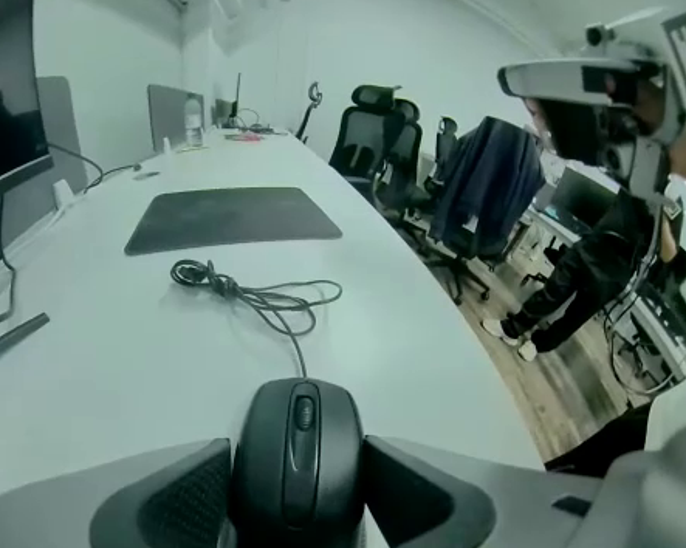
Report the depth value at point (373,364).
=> Looks like 15.3 cm.
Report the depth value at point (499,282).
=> Looks like 228.0 cm.
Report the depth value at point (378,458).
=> Looks like 8.3 cm.
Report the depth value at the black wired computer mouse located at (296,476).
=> Looks like 7.3 cm.
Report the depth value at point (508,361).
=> Looks like 138.4 cm.
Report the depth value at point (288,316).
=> Looks like 16.9 cm.
